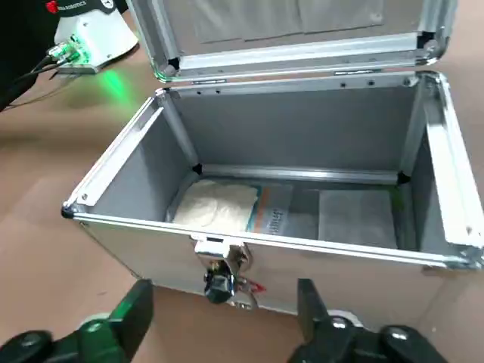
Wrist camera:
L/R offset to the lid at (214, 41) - left by 1.9 cm
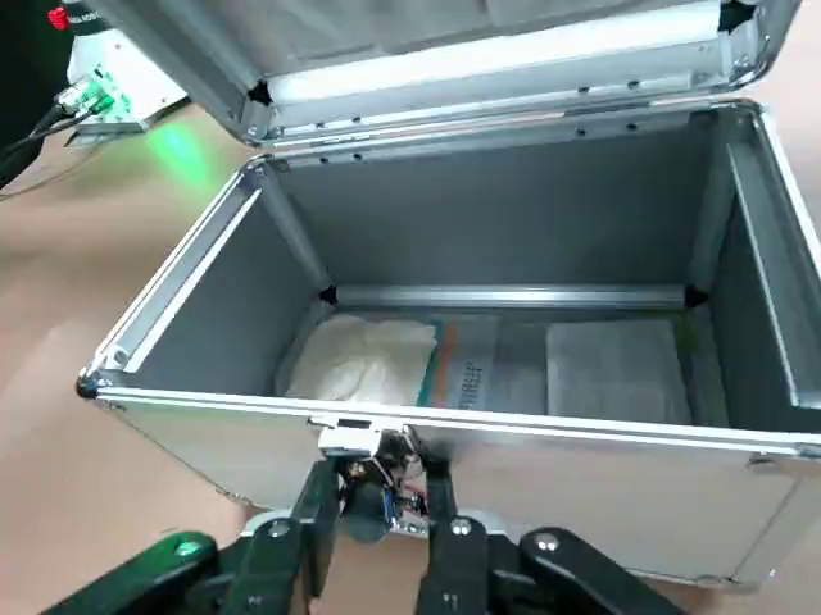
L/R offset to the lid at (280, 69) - left by 6.3 cm
